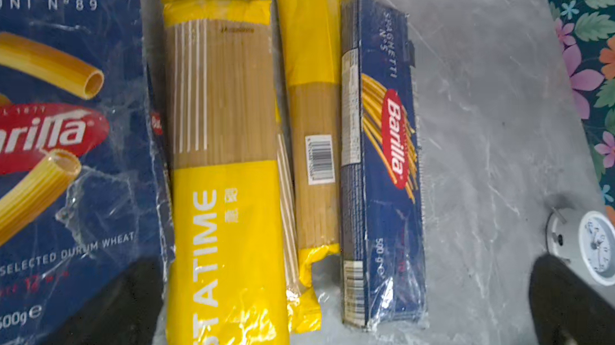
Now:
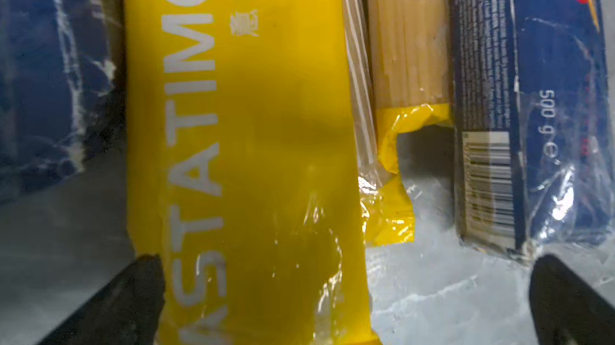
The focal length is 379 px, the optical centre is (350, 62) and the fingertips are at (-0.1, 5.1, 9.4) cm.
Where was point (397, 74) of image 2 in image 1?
[309, 229]
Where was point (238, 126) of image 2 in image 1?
[226, 269]
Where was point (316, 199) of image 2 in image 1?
[264, 305]
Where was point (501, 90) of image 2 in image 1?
[359, 238]
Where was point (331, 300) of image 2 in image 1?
out of view
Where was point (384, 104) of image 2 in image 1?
[302, 246]
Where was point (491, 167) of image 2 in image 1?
[355, 281]
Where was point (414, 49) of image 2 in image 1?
[318, 214]
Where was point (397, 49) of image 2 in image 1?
[309, 215]
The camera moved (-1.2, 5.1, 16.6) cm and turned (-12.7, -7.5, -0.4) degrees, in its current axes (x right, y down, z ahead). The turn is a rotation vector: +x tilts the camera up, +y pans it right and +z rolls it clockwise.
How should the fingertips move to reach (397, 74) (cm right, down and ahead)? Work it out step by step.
Match in image 1: (309, 229)
Lens distortion: small, but non-square pixels can throw off triangulation
Depth ≈ 16.4 cm
Right of the camera = (x − centre x) × depth ÷ focal length = (397 − 350) × 16.4 ÷ 379 = 2.0 cm
Down from the camera = (y − centre y) × depth ÷ focal length = (74 − 62) × 16.4 ÷ 379 = 0.5 cm
Offset = (right, down, depth) − fingertips = (2.0, 0.5, 16.4) − (-0.1, 5.1, 9.4) = (2.1, -4.6, 7.0) cm
Between the fingers? no
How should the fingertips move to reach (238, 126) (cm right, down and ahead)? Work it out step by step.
Match in image 1: (226, 269)
Lens distortion: small
Corrected for the turn = (226, 269) rotated by (12.7, 7.5, 0.4) degrees = (286, 165)
Shift in x = 286 − 238 = 48 px
Pixels from centre = 286 − 350 = -64 px
Depth = (focal length × move right − pixels from centre × move ahead) ÷ shift = (379 × (-1.2) − (-64) × 16.6) ÷ 48 = (-454.8 − (-1062.4)) ÷ 48 = 607.6 ÷ 48 = 12.7 cm
Right of the camera = (x − centre x) × depth ÷ focal length = (238 − 350) × 12.7 ÷ 379 = -3.8 cm
Down from the camera = (y − centre y) × depth ÷ focal length = (126 − 62) × 12.7 ÷ 379 = 2.1 cm
Offset = (right, down, depth) − fingertips = (-3.8, 2.1, 12.7) − (-0.1, 5.1, 9.4) = (-3.7, -3.0, 3.3) cm
Between the fingers? no
